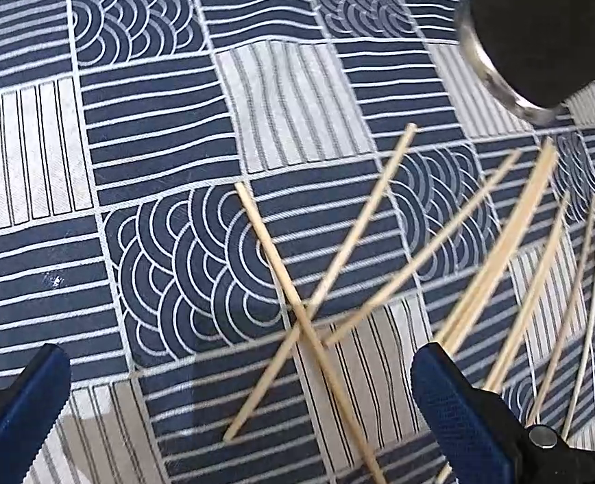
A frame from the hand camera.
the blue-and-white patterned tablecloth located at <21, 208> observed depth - 16 cm
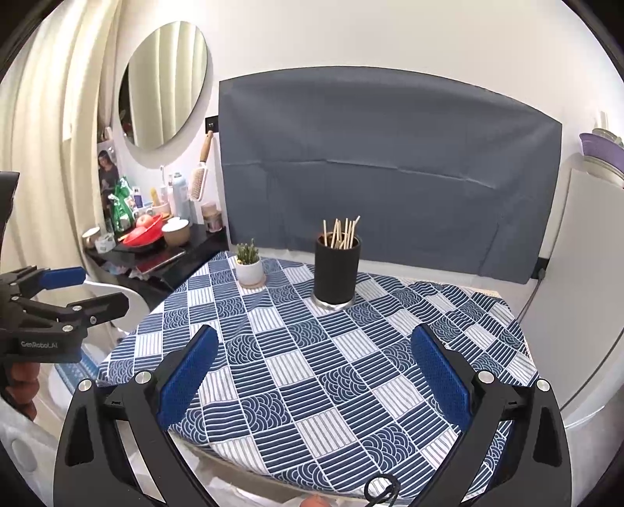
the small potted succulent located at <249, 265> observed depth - 62 cm
